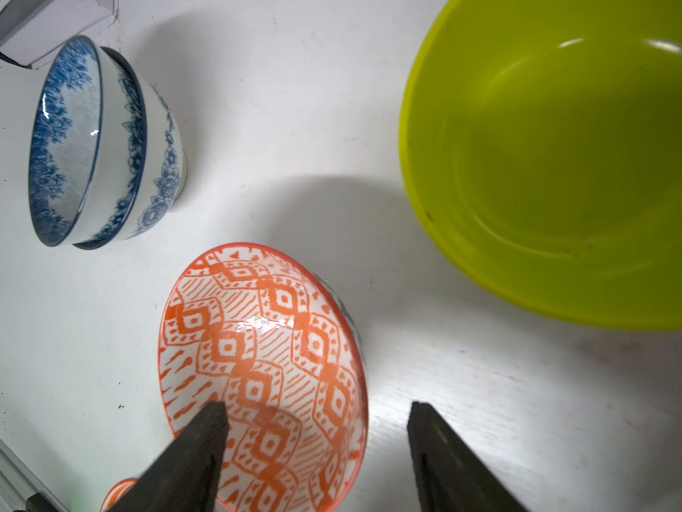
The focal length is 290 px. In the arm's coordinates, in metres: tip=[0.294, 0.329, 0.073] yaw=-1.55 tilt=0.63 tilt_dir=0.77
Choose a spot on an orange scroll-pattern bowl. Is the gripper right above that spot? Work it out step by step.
Orange scroll-pattern bowl: pixel (260, 345)
Spot straight below the gripper: (369, 352)
Error right in the image ~ -0.062 m
Error up in the image ~ -0.002 m
Image right, in the arm's axes = (cos(yaw), sin(yaw)) = (cos(-1.55), sin(-1.55)) = (0.021, -1.000)
Image up, in the arm's axes = (-sin(yaw), cos(yaw)) = (1.000, 0.021)
Move = error right * image right + error up * image up = -0.062 * (0.021, -1.000) + (-0.002) * (1.000, 0.021) = (-0.003, 0.062) m
Target = tip + move = (0.294, 0.329) + (-0.003, 0.062) = (0.291, 0.391) m
Distance to move = sqrt((-0.003)**2 + 0.062**2) = 0.062 m
Lined up (within 0.02 m)? 0.062 >= 0.02, so no
